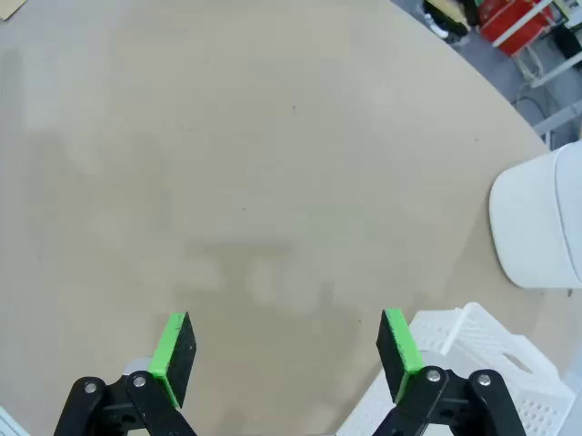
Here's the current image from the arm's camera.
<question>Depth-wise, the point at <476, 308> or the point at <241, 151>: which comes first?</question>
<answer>the point at <476, 308></answer>
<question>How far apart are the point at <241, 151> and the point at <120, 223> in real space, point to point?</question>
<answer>4.4 inches</answer>
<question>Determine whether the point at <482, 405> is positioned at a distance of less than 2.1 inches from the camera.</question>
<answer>no</answer>
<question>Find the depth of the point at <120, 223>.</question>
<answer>9.1 inches</answer>
